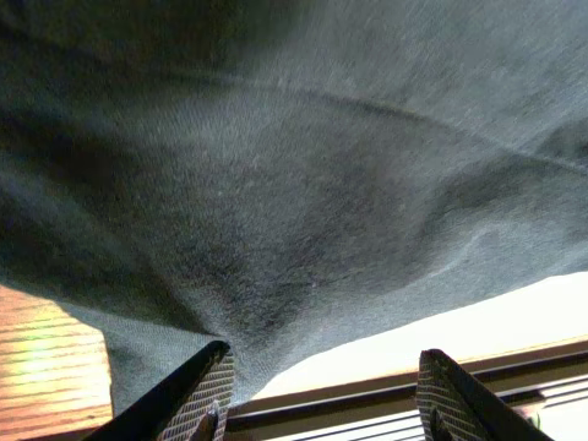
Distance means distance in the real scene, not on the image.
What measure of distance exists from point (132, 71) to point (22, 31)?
0.017 m

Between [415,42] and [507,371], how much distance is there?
0.211m

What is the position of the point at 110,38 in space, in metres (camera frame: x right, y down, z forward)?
(-0.032, -0.032, 0.072)

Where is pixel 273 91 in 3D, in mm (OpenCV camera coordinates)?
(-4, -27, 83)

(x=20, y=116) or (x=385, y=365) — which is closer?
(x=20, y=116)

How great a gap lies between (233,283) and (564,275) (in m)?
0.142

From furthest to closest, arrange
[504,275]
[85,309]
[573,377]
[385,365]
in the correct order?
[573,377], [385,365], [504,275], [85,309]

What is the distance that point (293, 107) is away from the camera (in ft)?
0.285

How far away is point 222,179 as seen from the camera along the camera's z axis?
3.81 inches

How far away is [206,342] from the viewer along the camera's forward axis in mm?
130

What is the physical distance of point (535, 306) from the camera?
18.1 cm

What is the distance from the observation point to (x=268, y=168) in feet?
0.319

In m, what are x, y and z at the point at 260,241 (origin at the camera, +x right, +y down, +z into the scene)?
(-0.009, 0.006, 0.111)

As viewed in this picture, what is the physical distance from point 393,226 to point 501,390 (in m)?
0.159

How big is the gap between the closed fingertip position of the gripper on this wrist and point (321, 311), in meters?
0.041

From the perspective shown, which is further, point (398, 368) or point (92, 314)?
point (398, 368)

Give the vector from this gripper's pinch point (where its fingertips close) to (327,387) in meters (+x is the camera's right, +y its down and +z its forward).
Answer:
(0.010, 0.049, 0.102)

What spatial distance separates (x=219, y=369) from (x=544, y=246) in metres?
0.123

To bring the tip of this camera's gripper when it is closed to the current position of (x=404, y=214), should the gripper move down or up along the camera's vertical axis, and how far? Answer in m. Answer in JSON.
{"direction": "up", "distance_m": 0.036}

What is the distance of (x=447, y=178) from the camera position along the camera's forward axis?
0.109 m

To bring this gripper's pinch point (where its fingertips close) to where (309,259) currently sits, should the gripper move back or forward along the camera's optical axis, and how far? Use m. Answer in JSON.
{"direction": "forward", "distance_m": 0.024}

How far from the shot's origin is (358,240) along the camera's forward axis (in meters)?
0.118

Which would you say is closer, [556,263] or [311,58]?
[311,58]

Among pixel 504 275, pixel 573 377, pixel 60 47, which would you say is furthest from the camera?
pixel 573 377

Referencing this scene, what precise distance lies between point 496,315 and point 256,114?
0.154 meters

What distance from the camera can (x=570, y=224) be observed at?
0.431ft

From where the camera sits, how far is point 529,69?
3.48 inches
